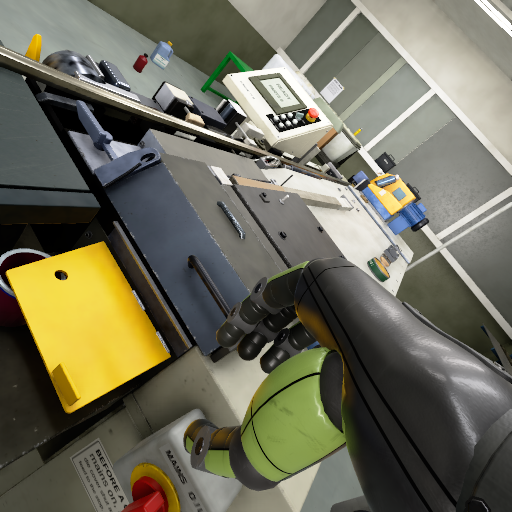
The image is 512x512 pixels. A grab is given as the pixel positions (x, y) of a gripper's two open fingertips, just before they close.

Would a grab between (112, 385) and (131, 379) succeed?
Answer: No

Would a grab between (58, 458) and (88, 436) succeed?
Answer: No

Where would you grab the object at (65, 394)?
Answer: [[48, 395], [78, 380]]

